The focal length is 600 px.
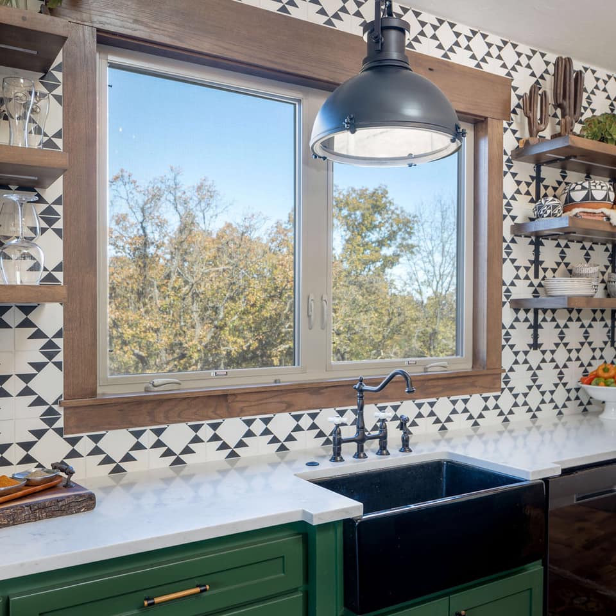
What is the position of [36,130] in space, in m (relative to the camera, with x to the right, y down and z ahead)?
(-0.73, -0.48, 1.62)

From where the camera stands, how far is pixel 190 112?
219 cm

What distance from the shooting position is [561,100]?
2896 millimetres

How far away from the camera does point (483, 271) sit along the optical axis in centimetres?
277

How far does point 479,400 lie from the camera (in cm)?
274

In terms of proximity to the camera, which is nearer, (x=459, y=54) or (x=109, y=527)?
(x=109, y=527)

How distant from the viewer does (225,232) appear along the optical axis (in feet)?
7.33

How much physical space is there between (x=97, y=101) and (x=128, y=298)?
65cm

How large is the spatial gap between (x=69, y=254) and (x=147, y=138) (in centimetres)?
53

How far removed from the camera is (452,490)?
2.19 meters

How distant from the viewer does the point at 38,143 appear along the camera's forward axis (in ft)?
5.35

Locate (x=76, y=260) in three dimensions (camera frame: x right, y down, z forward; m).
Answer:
(-0.71, -0.15, 1.85)

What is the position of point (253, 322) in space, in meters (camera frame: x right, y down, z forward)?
(-0.21, 0.05, 2.28)

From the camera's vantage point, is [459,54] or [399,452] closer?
[399,452]

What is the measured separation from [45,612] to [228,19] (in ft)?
6.12

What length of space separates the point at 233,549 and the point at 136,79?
1565 mm

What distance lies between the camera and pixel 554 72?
2.91 metres

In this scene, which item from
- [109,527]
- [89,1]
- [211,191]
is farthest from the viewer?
[211,191]

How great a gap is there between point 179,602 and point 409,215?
6.10 ft

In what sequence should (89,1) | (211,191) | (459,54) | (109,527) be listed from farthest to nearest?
(459,54), (211,191), (89,1), (109,527)

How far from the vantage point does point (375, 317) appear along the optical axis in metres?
2.58

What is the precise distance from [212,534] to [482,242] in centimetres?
190

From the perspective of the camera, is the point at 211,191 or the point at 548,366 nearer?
the point at 211,191
